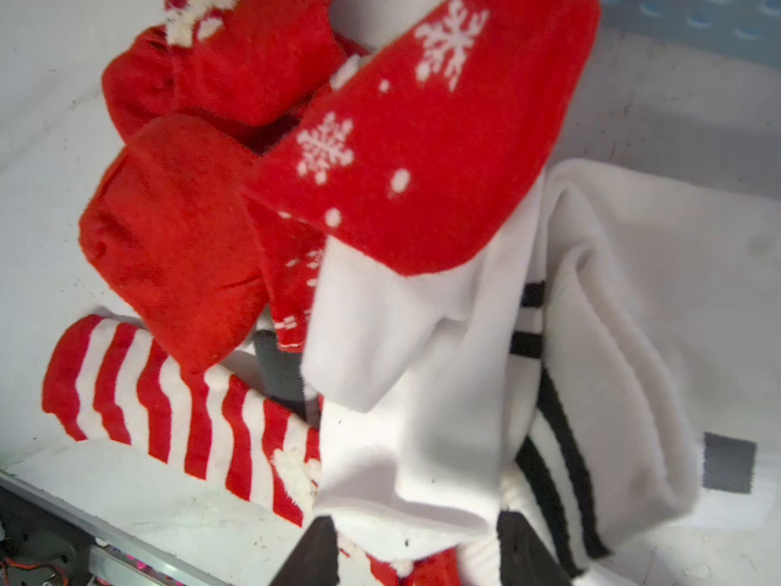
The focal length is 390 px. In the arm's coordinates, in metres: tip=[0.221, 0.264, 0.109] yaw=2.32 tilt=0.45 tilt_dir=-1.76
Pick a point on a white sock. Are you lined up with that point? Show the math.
White sock: pixel (412, 457)
Going straight down, the gripper lands at: (439, 484)
Offset right in the image ≈ -0.009 m
Offset up in the image ≈ 0.007 m
Image right, in the arm's axes = (cos(yaw), sin(yaw)) = (cos(2.32), sin(2.32)) = (-0.681, 0.732)
Image up, in the arm's axes = (-sin(yaw), cos(yaw)) = (-0.732, -0.681)
Move = offset right × image right + offset up × image up = -0.009 × (-0.681, 0.732) + 0.007 × (-0.732, -0.681) = (0.001, -0.011) m
New position = tip + move = (0.221, 0.264) + (0.001, -0.011) = (0.222, 0.253) m
Length of the move = √(0.001² + (-0.011)²) = 0.011 m
Lined up (within 0.02 m)? 0.011 < 0.02, so yes
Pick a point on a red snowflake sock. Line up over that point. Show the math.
Red snowflake sock: pixel (412, 158)
Going straight down, the gripper lands at: (439, 484)
Offset right in the image ≈ -0.004 m
Offset up in the image ≈ 0.084 m
Image right, in the arm's axes = (cos(yaw), sin(yaw)) = (cos(2.32), sin(2.32)) = (-0.681, 0.732)
Image up, in the arm's axes = (-sin(yaw), cos(yaw)) = (-0.732, -0.681)
Move = offset right × image right + offset up × image up = -0.004 × (-0.681, 0.732) + 0.084 × (-0.732, -0.681) = (-0.059, -0.060) m
New position = tip + move = (0.221, 0.264) + (-0.059, -0.060) = (0.162, 0.204) m
Length of the move = √((-0.059)² + (-0.060)²) = 0.084 m
Lined up to begin with (within 0.02 m)? 0.084 ≥ 0.02, so no
